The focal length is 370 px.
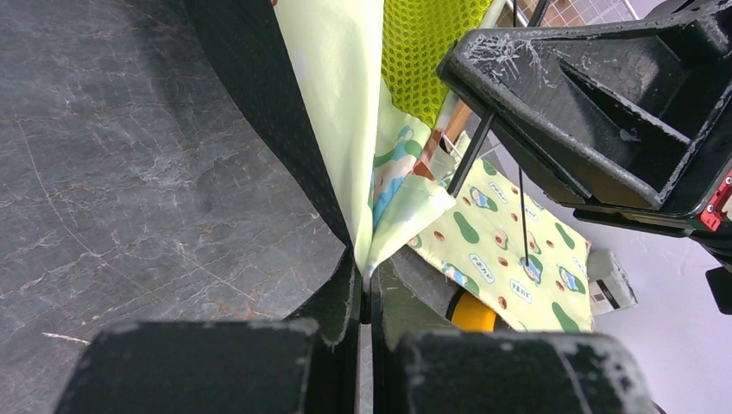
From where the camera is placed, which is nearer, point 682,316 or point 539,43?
point 539,43

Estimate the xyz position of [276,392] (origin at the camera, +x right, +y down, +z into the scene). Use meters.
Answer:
(-0.008, 0.015, 0.030)

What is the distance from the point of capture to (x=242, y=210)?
1.188 feet

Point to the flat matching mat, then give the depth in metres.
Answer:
(501,250), 0.561 metres

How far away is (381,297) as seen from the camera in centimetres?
9.2

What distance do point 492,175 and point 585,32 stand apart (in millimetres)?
600

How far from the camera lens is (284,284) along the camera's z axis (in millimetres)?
361

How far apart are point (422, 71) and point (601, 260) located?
0.699 meters

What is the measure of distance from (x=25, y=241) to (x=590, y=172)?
33.3 cm

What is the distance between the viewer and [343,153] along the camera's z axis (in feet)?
0.401

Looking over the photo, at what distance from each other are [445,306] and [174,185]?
0.358 m

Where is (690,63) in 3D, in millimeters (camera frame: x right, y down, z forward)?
(109, -50, 127)

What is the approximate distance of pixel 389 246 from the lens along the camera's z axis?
118 millimetres

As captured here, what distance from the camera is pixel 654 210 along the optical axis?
0.382 feet

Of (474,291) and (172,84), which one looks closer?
(172,84)

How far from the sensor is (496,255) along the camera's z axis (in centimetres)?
55.0

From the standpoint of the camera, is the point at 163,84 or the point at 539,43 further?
the point at 163,84

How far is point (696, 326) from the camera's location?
0.659 meters
